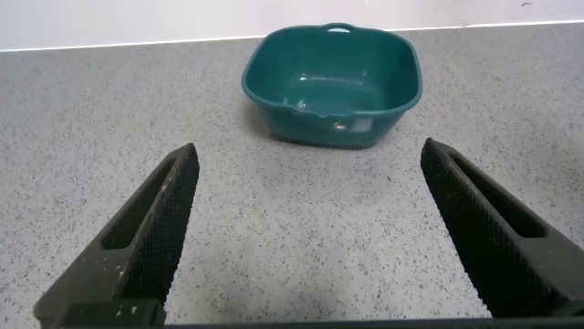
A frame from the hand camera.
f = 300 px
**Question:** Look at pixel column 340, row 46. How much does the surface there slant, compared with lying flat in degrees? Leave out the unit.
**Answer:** 82

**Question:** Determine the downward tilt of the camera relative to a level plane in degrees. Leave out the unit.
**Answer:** 47

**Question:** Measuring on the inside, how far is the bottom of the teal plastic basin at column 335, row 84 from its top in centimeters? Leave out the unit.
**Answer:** 8.1

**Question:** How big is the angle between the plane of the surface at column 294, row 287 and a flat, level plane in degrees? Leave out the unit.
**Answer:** 0

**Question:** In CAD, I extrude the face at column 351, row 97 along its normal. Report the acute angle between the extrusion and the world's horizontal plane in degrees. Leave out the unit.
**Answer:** 84

